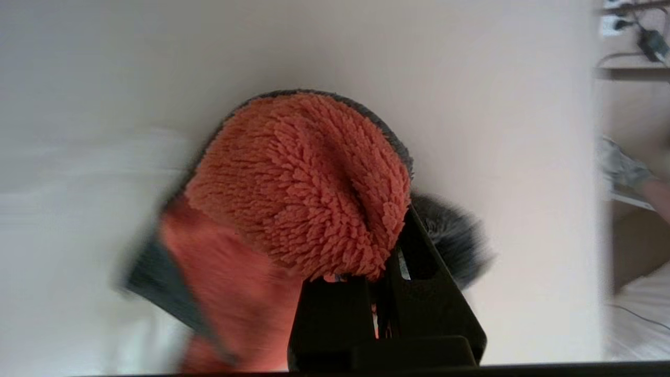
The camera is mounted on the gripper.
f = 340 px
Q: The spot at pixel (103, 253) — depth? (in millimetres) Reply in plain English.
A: In camera coordinates, the spot at pixel (103, 253) has a depth of 145 millimetres.
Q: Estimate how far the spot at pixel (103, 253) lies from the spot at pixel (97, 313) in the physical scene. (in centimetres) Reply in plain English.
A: Measured in 3D, the distance from the spot at pixel (97, 313) to the spot at pixel (103, 253) is 2.9 centimetres.
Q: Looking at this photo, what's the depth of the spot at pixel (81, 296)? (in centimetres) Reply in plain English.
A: The distance between the lens and the spot at pixel (81, 296) is 14.7 centimetres.
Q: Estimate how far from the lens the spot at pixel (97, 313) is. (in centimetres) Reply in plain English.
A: From the viewpoint of this photo, the spot at pixel (97, 313) is 14.9 centimetres away.
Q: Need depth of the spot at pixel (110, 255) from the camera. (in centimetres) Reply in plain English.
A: Seen from the camera, the spot at pixel (110, 255) lies at a depth of 14.5 centimetres.
